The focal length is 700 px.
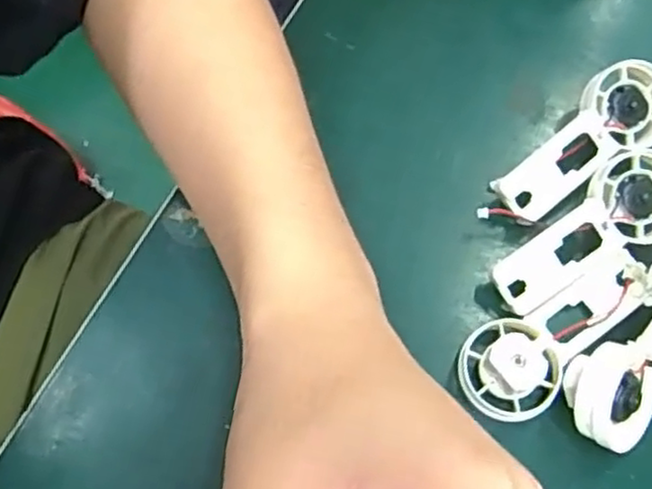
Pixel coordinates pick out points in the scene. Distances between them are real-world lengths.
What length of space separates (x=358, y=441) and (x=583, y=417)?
12.2cm

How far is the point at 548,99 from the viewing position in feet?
1.125

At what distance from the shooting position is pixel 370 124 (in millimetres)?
341

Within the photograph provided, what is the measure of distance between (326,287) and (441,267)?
11.6 cm

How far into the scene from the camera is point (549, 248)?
0.284 metres

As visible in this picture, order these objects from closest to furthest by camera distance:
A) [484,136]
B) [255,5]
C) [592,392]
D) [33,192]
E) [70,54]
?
[592,392], [255,5], [484,136], [33,192], [70,54]

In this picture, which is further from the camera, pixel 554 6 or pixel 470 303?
pixel 554 6

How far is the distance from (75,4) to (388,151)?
15.3cm

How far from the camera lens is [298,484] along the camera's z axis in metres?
0.165

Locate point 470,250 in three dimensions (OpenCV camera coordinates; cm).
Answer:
(6.5, 0.3, 30.9)

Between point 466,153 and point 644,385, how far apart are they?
0.130m

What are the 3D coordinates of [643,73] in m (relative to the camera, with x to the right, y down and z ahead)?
(0.142, -0.077, 0.309)

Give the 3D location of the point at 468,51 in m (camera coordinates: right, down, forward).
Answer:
(0.073, -0.099, 0.355)

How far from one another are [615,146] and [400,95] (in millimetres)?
104

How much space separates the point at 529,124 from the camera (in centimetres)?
33.7

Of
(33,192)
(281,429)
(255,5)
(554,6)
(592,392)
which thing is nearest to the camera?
(281,429)

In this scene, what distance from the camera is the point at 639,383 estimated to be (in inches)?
10.28

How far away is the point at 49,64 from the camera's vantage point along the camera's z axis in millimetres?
660

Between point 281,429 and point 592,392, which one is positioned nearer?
point 281,429

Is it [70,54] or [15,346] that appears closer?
[15,346]

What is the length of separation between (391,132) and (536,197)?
8.0 cm

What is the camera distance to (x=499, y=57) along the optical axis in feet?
1.167

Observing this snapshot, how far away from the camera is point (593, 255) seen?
286 mm
